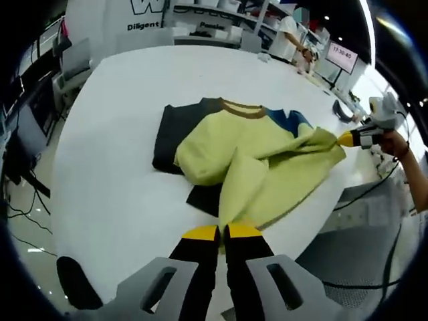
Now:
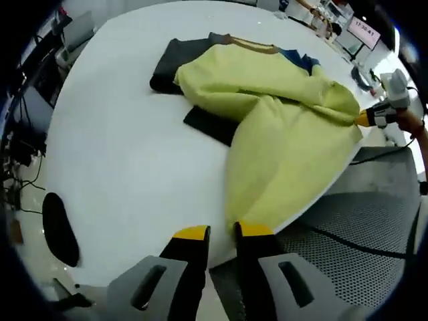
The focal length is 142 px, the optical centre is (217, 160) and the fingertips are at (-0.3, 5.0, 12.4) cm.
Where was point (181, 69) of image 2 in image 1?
[180, 149]
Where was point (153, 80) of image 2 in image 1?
[154, 161]
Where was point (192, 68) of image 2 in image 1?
[190, 147]
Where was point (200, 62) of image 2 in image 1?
[196, 138]
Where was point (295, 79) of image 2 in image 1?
[282, 143]
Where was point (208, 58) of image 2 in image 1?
[202, 133]
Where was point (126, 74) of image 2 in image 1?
[124, 143]
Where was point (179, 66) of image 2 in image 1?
[177, 146]
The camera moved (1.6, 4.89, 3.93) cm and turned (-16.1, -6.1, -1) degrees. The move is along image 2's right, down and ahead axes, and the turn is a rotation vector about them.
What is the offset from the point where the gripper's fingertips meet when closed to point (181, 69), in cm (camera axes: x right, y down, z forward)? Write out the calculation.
In image 1: (180, 149)
Lens distortion: too large to triangulate
Depth ≈ 15.8 cm
Right of the camera ≈ -4.8 cm
Down from the camera ≈ -12.2 cm
Offset = (right, down, depth) - fingertips = (-4.8, -12.2, 15.8) - (-0.3, 5.0, 12.4) = (-4.5, -17.2, 3.4) cm
Would the fingertips close on that exact spot? no
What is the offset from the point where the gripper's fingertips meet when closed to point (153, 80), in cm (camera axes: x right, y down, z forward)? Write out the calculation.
In image 1: (154, 161)
Lens distortion: too large to triangulate
Depth ≈ 15.7 cm
Right of the camera ≈ -8.7 cm
Down from the camera ≈ -10.9 cm
Offset = (right, down, depth) - fingertips = (-8.7, -10.9, 15.7) - (-0.3, 5.0, 12.4) = (-8.4, -15.9, 3.3) cm
Would the fingertips close on that exact spot? no
